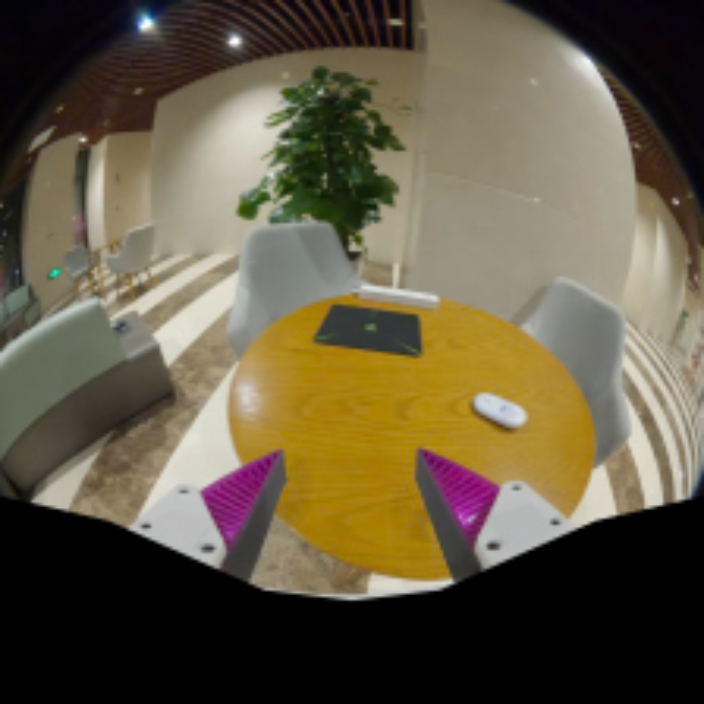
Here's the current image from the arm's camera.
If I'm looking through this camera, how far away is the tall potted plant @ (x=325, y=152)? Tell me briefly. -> 130.5 centimeters or so.
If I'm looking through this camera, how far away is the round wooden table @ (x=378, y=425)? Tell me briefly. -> 43.0 centimeters or so.
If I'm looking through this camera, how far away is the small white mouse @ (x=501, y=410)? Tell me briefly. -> 42.9 centimeters or so.
